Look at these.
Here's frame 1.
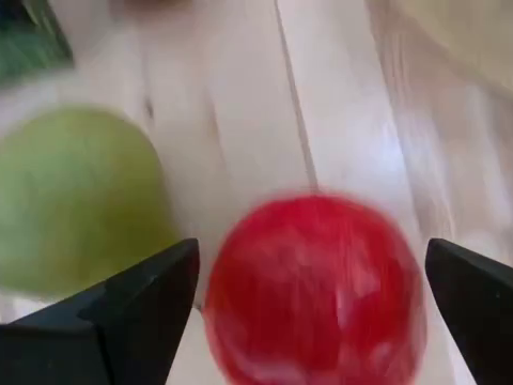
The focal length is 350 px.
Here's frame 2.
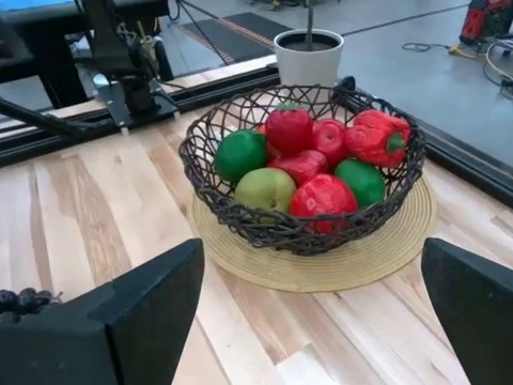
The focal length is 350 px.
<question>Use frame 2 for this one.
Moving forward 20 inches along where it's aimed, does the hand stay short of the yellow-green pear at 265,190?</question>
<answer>nope</answer>
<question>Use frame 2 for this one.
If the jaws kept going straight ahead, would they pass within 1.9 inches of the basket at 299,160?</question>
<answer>nope</answer>
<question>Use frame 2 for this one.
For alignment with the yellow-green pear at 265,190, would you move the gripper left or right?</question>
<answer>Hmm, left.</answer>
